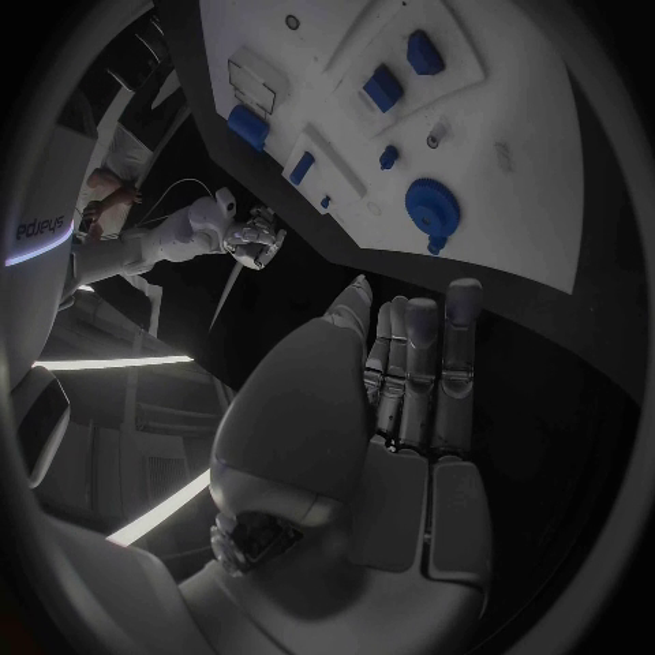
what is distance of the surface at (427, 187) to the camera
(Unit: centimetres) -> 14.1
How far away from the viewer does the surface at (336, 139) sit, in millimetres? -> 174
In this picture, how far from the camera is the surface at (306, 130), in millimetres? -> 172
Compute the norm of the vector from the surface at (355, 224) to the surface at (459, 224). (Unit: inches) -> 8.8
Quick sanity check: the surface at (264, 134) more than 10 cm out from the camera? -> Yes
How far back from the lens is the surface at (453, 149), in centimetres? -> 9.9
